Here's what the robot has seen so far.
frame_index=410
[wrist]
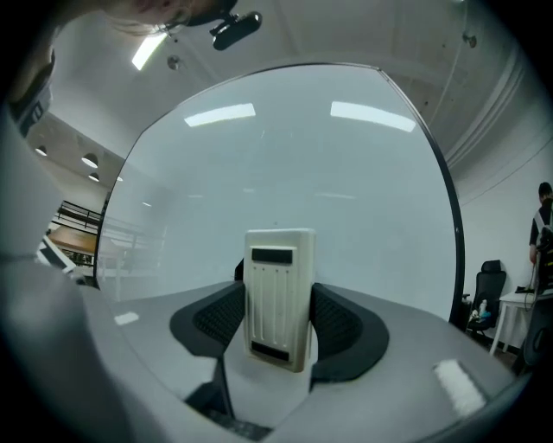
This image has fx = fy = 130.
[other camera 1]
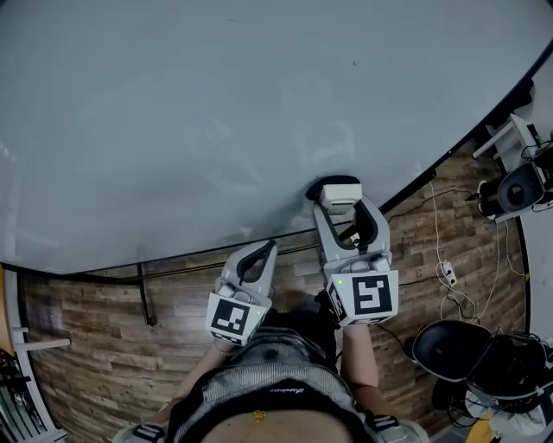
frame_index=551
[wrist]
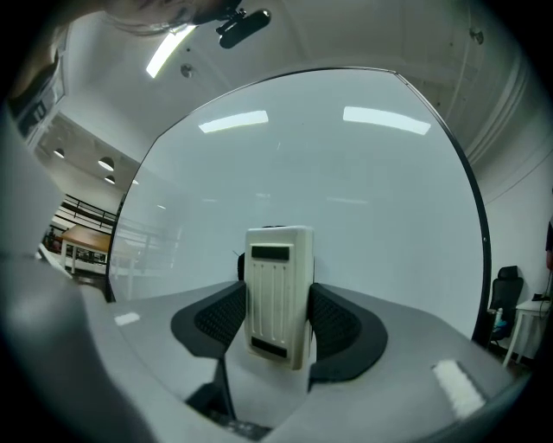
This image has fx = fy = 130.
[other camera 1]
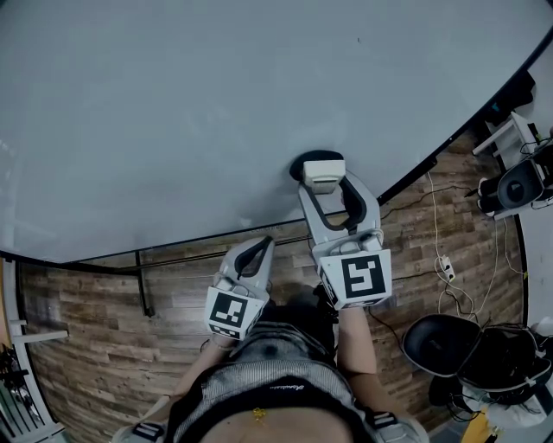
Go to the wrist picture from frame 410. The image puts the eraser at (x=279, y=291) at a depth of 80 mm.
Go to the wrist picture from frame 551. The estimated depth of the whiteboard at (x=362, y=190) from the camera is 121 mm.
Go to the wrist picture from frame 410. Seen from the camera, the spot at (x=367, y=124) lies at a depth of 145 mm.
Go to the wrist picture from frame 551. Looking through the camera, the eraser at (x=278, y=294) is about 83 mm away.
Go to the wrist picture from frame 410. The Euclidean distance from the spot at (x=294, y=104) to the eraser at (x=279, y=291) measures 275 mm.
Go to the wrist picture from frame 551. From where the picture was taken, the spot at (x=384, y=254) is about 98 mm away.
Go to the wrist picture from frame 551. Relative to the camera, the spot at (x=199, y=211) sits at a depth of 190 mm.
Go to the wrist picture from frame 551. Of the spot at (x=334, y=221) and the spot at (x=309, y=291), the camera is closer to the spot at (x=309, y=291).
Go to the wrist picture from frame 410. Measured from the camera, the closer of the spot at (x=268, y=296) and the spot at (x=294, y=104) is the spot at (x=268, y=296).
